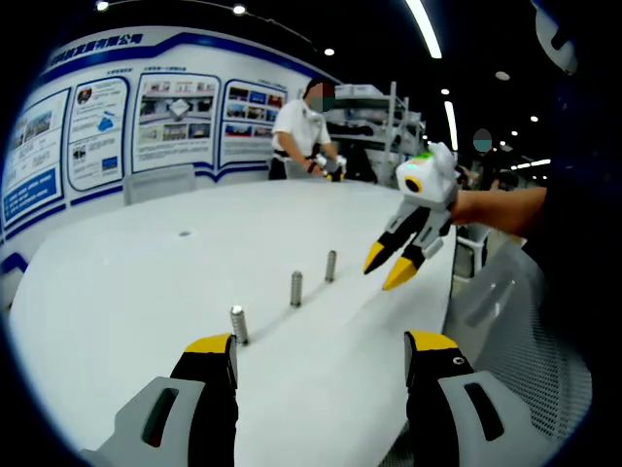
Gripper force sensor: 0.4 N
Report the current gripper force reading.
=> The gripper force reading is 0.4 N.
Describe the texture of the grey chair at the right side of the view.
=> It has a mesh texture with many small holes.
How far does the person at (302, 136) sit from pixel (305, 330) (cm)?
=> 149.9
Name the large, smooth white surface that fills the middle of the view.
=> It is a table top.
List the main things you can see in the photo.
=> There is a white table, some small metal objects, grippers with yellow tips, people, wall posters and a storage rack.
